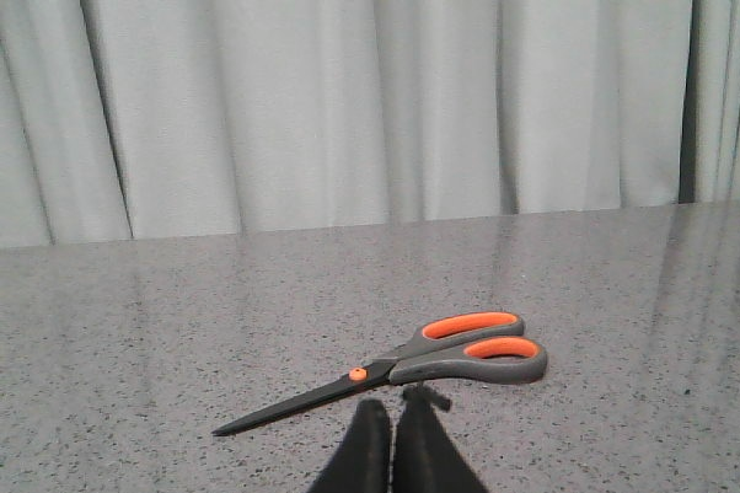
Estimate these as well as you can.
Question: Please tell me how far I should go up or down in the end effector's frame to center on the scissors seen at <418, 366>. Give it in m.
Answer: 0.098 meters down.

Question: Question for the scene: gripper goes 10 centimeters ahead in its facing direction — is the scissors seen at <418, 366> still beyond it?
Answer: Yes.

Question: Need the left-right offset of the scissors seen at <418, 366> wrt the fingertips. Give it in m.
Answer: 0.017 meters to the right.

